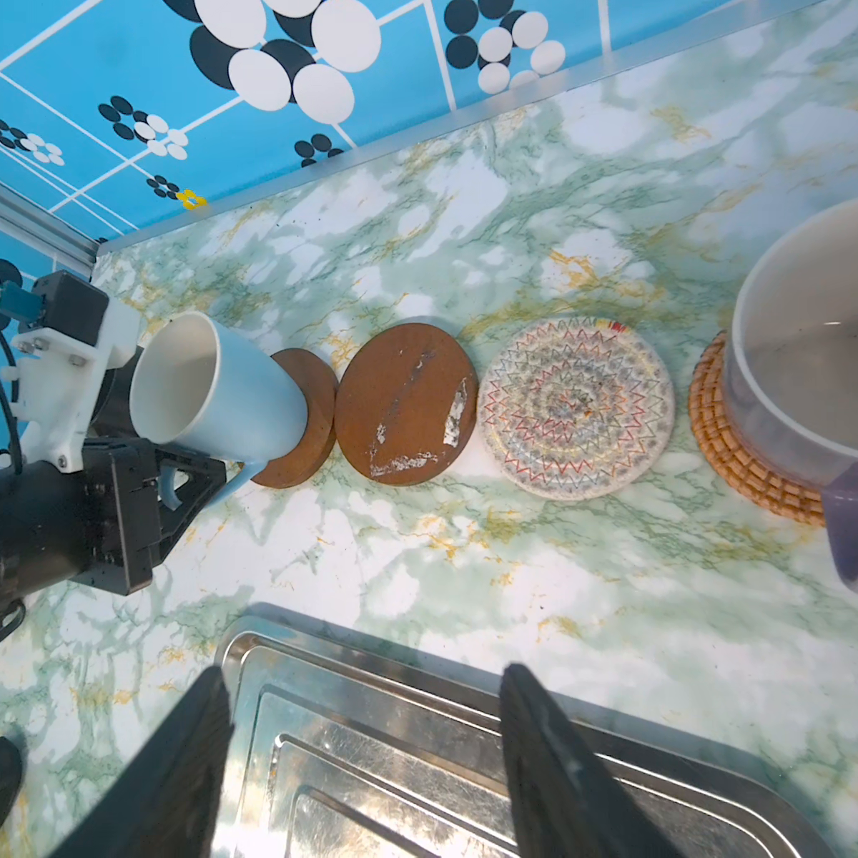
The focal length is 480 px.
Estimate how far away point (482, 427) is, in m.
0.301
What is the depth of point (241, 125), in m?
0.476
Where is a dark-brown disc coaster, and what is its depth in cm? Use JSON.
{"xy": [306, 424], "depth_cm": 37.3}
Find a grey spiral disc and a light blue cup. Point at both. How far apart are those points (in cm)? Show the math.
Grey spiral disc: pixel (575, 408), depth ≈ 27.6 cm
Light blue cup: pixel (224, 401), depth ≈ 28.8 cm
Offset in the image plane ≈ 20.5 cm
Depth offset = 28.8 − 27.6 = 1.2 cm
Distance = √(offset in the image plane² + depth offset²) = √(20.5² + 1.2²) = 20.5 cm
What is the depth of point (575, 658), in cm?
25.1
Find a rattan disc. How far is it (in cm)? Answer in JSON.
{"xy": [729, 445], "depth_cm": 23.6}
